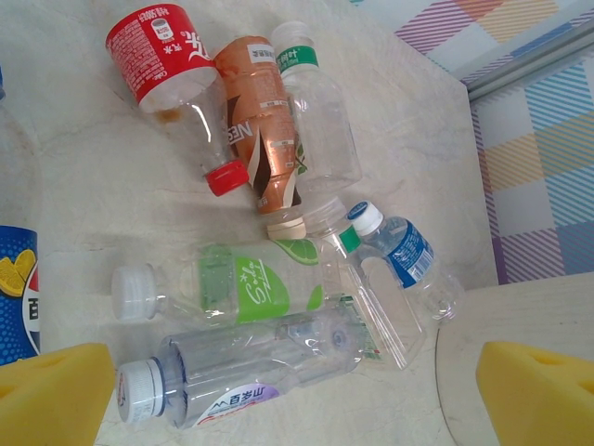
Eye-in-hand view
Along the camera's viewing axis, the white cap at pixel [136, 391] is 196 mm out.
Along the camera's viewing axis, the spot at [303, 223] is 311 mm out.
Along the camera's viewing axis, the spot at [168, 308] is 216 mm out.
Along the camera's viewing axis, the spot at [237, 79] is 276 mm out.
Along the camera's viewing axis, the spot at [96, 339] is 225 mm out.
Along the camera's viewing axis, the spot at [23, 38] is 236 mm out.
